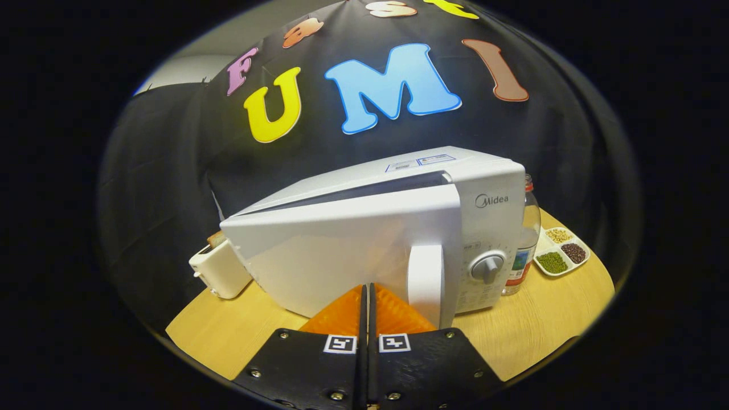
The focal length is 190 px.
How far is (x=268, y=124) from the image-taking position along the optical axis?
1.782ft

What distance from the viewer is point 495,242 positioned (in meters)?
0.14

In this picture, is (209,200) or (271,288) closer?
(271,288)

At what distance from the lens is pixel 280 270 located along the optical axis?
188 mm

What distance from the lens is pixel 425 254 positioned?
10.7cm

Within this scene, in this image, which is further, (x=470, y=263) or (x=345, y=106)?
(x=345, y=106)

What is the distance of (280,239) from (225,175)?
2.737 feet

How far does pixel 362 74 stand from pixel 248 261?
58.0cm

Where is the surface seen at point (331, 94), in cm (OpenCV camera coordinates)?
(-11.6, -41.0, 44.7)

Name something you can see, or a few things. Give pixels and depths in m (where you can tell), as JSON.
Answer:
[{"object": "white toaster", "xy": [220, 268], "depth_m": 0.354}, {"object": "round wooden table", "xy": [541, 325]}, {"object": "white divided dish", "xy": [561, 251]}, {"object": "round grey knob", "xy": [487, 267], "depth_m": 0.143}, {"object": "clear bottle", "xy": [527, 238]}, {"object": "microwave door", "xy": [342, 250], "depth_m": 0.135}]

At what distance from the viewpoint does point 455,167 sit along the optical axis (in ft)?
0.44

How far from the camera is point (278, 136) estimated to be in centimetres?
55.4

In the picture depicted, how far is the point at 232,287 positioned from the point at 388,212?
1.730 feet

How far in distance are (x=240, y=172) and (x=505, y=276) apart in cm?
91.2

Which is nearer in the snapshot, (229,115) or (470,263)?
(470,263)

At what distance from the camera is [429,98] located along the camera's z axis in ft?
1.24

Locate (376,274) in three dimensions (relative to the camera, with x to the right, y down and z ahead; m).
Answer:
(0.005, 0.056, 0.139)

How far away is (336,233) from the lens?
0.13 metres
